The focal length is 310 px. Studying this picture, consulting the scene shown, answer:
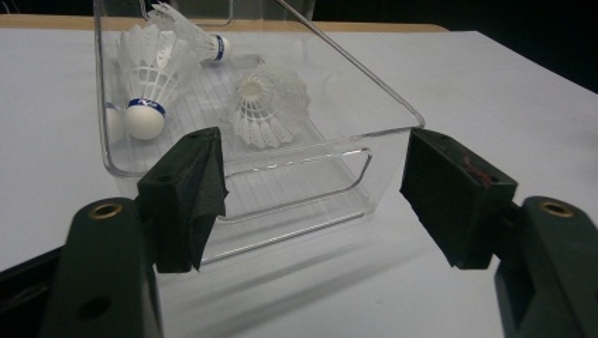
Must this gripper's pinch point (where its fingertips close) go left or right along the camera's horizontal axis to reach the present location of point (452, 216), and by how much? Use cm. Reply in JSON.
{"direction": "right", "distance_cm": 3.7}

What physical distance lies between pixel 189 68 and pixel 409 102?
24.6 centimetres

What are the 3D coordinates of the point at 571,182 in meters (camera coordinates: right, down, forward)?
(0.268, 0.013, 0.299)

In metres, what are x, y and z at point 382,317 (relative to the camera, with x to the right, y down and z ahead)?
(0.045, 0.079, 0.163)

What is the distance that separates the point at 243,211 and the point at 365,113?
11.0 centimetres

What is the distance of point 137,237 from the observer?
0.207ft

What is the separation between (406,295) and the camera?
176 mm

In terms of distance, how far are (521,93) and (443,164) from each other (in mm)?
474

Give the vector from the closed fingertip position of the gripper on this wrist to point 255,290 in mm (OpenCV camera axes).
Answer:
(-28, 69, 53)

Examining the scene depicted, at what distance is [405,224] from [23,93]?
0.314 m

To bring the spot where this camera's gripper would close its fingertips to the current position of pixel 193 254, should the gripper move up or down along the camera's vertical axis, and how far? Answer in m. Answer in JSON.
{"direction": "down", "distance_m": 0.028}

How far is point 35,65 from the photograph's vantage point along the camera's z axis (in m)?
0.274

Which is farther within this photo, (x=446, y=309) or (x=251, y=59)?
(x=251, y=59)

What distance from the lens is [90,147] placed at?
0.215 m

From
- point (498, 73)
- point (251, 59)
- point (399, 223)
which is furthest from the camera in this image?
point (498, 73)

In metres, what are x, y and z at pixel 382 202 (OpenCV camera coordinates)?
(0.062, 0.024, 0.229)

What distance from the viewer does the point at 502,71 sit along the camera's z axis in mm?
507

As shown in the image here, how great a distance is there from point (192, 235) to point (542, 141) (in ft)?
1.355

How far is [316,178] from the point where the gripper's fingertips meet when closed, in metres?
0.123

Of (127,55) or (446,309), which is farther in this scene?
(127,55)

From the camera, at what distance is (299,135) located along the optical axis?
0.266 m

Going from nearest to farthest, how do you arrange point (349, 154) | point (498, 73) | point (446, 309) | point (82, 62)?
point (349, 154), point (446, 309), point (82, 62), point (498, 73)

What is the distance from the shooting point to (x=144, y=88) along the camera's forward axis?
0.217 m

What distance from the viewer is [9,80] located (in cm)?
25.2

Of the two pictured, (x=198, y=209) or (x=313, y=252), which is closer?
(x=198, y=209)

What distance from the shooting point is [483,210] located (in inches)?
2.93

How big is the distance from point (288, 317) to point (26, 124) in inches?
9.06
